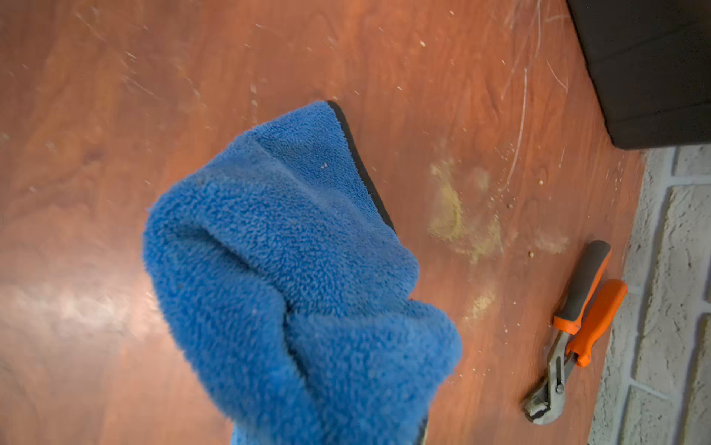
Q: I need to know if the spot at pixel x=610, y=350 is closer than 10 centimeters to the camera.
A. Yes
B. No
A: B
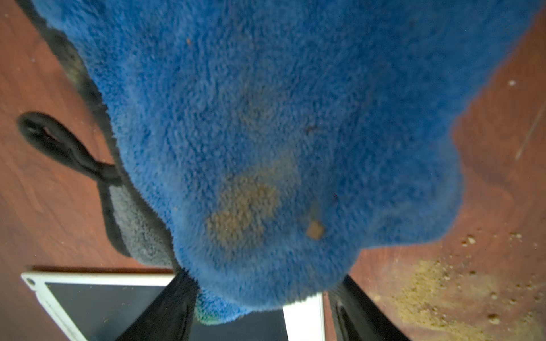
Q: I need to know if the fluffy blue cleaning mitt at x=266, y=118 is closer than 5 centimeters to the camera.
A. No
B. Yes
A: A
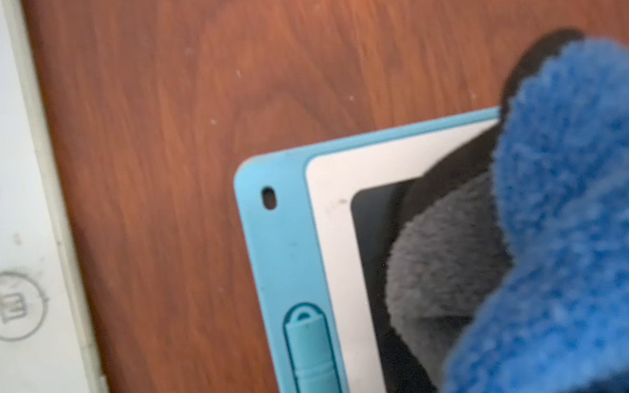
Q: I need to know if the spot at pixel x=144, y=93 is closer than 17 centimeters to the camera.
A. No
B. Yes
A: B
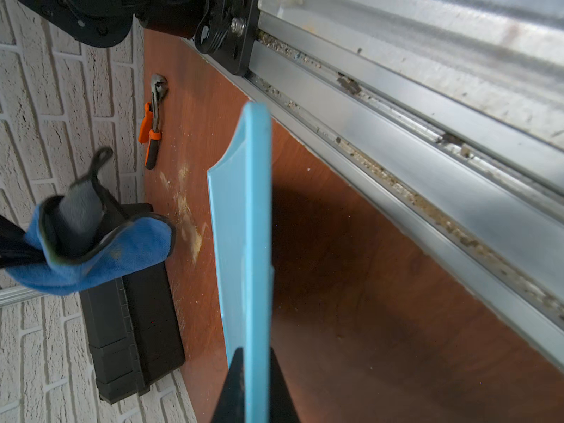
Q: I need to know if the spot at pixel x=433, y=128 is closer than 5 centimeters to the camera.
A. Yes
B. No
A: B
